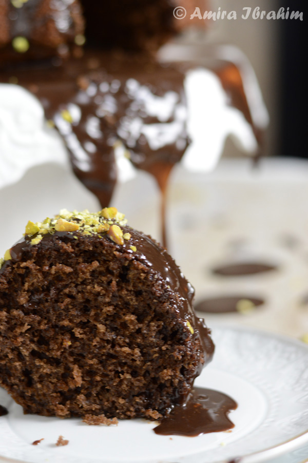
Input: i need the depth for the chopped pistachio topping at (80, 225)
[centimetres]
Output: 30.8 cm
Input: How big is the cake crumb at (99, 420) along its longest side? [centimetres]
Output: 1.2 cm
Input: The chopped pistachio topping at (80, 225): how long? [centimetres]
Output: 3.5 cm
